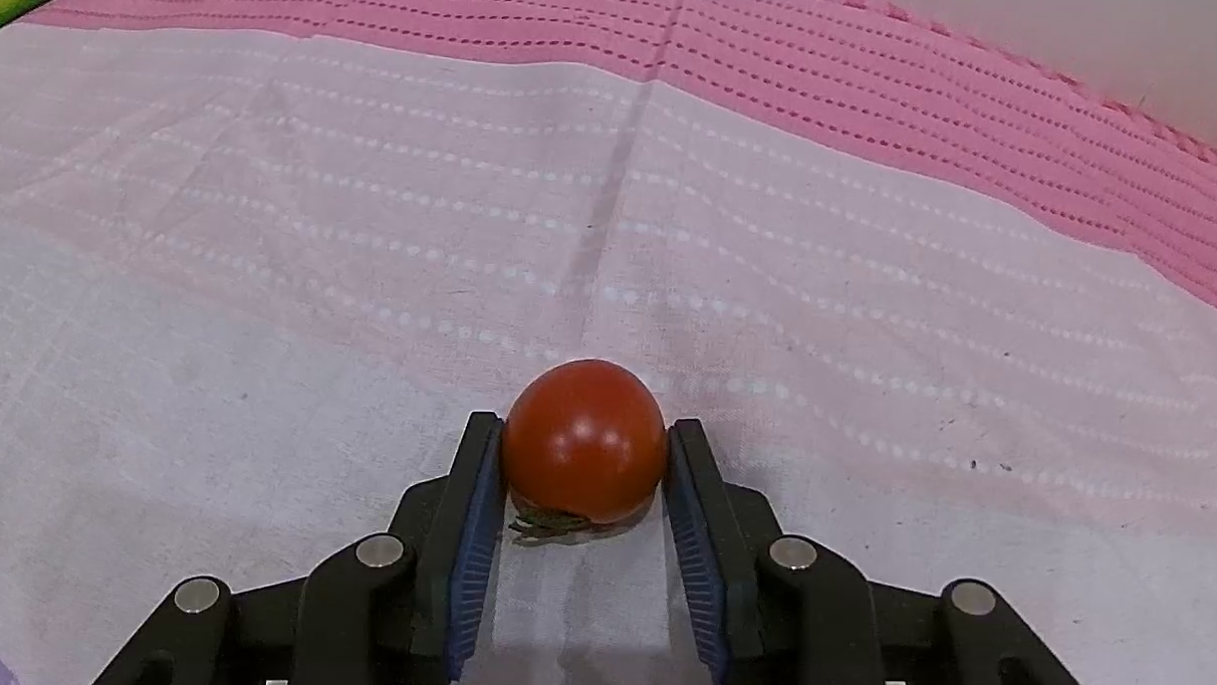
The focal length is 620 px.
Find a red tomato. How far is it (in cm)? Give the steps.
Pixel: (584, 435)
Endpoints: (501, 454), (666, 439)
Size in pixels = √((666 - 501)² + (454 - 439)²) = 166 px
Real size ≈ 3.0 cm
Depth = focal length × real size / size in pixels = 620 × 3.0 / 166 = 11.2 cm
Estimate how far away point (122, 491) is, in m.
0.106
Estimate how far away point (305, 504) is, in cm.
11.3
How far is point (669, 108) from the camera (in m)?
0.207
